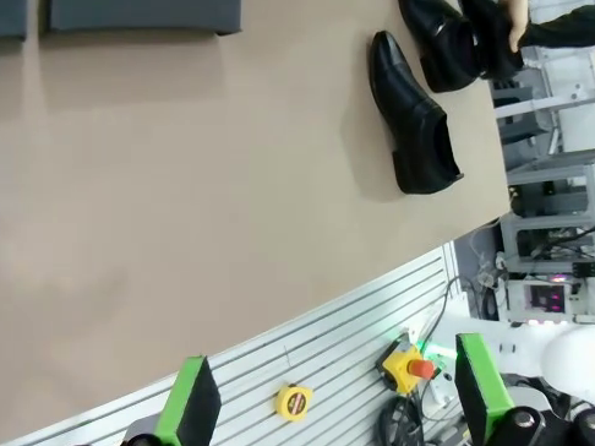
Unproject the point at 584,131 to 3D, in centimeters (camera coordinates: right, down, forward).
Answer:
(247.7, -81.0, 325.2)

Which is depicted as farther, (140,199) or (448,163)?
(448,163)

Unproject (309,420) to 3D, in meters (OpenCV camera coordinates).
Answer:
(0.017, 0.357, 0.752)

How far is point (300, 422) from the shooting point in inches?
29.14

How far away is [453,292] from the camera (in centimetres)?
102.5

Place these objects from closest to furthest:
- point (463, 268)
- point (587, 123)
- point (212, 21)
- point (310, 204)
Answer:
point (212, 21) → point (310, 204) → point (463, 268) → point (587, 123)

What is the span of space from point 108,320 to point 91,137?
18.8 centimetres

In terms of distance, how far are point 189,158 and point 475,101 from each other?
67.1cm

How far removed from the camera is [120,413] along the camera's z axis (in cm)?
55.2

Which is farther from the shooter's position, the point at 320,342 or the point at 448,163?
the point at 320,342

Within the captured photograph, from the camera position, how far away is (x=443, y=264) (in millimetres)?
1013

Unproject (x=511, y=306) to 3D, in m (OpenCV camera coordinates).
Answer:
(1.443, 0.569, 2.745)

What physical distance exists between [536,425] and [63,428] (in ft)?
1.967

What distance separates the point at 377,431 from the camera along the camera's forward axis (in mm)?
852

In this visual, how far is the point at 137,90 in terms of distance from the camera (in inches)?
17.94

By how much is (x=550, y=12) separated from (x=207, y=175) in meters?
4.369

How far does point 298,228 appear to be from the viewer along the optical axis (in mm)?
583

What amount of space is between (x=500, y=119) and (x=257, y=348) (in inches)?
95.36

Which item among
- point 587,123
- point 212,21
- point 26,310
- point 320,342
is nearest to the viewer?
point 26,310

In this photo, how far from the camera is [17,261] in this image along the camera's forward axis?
373mm

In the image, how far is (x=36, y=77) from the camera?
1.265ft

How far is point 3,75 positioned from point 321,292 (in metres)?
0.475
